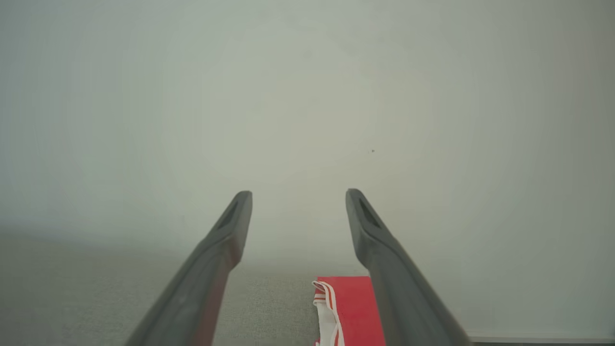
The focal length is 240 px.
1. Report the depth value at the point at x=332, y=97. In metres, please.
0.446 m or so.
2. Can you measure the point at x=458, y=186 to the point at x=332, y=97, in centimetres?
Just about 31.8 cm.
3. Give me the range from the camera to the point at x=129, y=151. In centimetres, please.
Looks like 48.0 cm.
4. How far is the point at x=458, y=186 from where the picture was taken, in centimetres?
Roughly 49.0 cm.
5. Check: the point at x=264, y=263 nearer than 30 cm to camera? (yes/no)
no
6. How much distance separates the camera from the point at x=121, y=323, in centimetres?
That's 26.5 cm.
